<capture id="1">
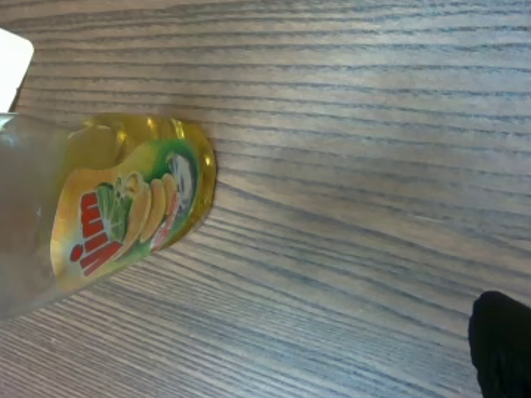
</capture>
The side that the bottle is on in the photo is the left.
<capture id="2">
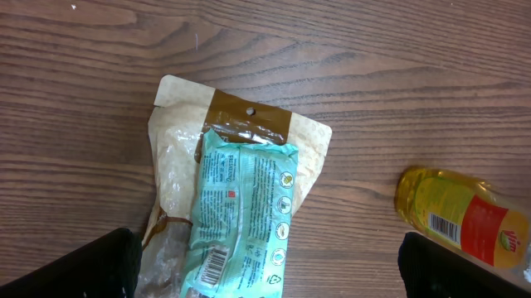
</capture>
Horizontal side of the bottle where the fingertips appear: left
